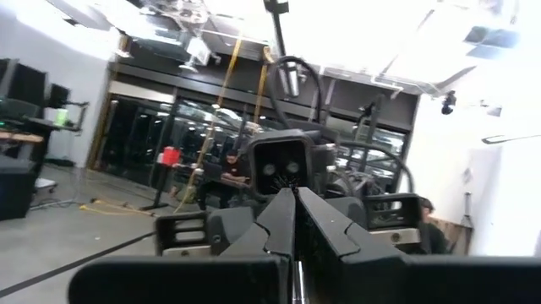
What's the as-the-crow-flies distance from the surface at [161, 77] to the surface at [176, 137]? 119.7 centimeters
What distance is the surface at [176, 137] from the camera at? 493.3 centimeters
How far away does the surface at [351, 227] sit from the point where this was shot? 7.1 centimeters
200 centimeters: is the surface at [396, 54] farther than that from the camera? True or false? True
